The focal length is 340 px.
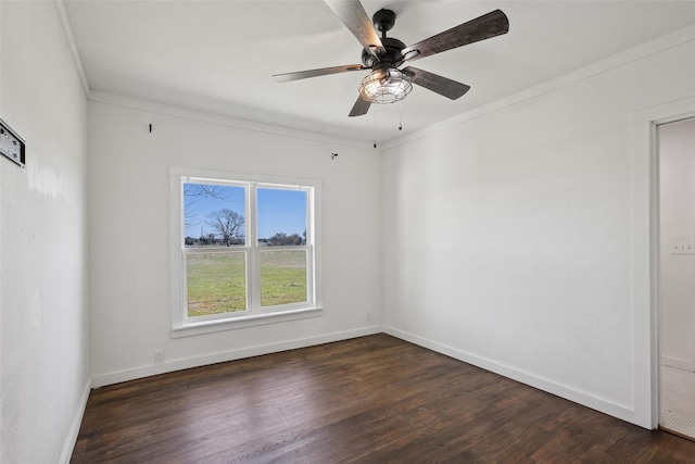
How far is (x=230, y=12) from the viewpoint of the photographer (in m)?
2.02

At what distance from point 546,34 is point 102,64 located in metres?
3.25

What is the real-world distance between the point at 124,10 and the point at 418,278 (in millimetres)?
3761

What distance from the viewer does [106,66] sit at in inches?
104

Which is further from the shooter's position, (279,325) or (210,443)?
(279,325)

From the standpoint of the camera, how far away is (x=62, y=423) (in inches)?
77.5

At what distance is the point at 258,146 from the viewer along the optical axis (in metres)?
3.96

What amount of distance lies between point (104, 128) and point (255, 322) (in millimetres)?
2464

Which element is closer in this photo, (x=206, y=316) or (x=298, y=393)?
(x=298, y=393)

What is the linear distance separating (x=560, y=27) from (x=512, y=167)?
1306 mm

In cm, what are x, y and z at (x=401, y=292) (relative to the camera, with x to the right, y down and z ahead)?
(74, 83, 459)

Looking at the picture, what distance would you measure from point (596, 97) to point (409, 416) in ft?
9.46

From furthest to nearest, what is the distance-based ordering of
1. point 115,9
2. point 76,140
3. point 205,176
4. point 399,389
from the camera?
point 205,176 → point 399,389 → point 76,140 → point 115,9

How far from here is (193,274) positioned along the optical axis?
3660 millimetres

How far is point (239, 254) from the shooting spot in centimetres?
394

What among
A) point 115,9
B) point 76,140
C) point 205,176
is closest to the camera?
point 115,9

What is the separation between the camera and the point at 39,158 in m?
1.58

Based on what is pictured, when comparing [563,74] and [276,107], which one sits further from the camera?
[276,107]

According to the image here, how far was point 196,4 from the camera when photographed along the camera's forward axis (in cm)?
196

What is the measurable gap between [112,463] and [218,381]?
3.80 feet

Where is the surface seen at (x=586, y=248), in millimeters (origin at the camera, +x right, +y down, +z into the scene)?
(1929, 131, 2699)

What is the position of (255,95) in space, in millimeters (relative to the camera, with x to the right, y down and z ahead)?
(-868, -1295, 3170)

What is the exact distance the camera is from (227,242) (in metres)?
3.88
